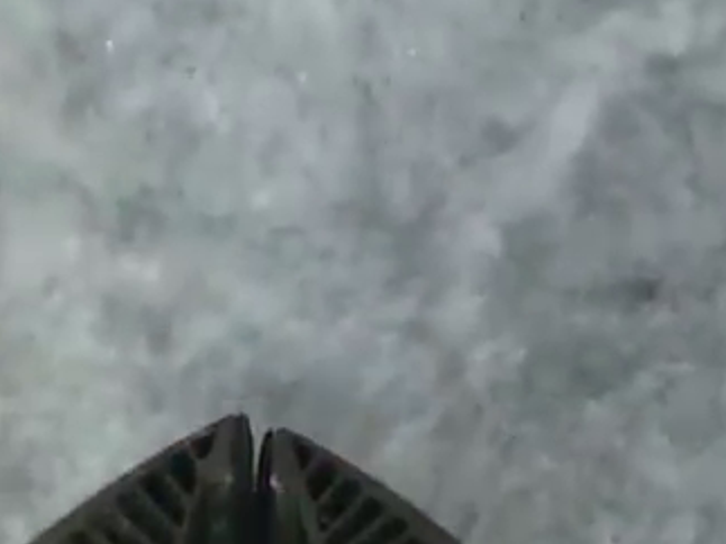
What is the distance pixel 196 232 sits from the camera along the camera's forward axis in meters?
0.13

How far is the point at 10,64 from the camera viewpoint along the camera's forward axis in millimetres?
131

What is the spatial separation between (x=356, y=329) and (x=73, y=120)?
0.05m

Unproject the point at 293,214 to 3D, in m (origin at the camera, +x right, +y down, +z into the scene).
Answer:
(-0.009, -0.008, 0.138)

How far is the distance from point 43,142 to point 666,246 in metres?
0.09

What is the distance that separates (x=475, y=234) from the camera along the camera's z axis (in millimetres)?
143

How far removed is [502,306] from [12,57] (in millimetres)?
74

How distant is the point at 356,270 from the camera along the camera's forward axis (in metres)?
0.14

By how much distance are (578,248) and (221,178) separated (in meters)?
0.05

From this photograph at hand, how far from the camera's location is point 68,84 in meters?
0.13

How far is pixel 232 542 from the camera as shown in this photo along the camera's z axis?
117 millimetres

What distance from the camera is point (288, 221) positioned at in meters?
0.14

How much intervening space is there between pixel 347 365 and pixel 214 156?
33mm

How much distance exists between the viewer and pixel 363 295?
0.14 m

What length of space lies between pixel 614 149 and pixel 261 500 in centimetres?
7.1

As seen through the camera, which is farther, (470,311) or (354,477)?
(470,311)

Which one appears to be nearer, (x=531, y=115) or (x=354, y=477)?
(x=354, y=477)

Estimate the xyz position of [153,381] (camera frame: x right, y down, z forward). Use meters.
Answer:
(-0.027, 0.014, 0.131)

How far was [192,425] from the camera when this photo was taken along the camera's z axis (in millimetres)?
131

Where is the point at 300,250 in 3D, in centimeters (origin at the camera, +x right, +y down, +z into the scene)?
(-0.8, -0.3, 13.7)

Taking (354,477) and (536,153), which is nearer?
(354,477)
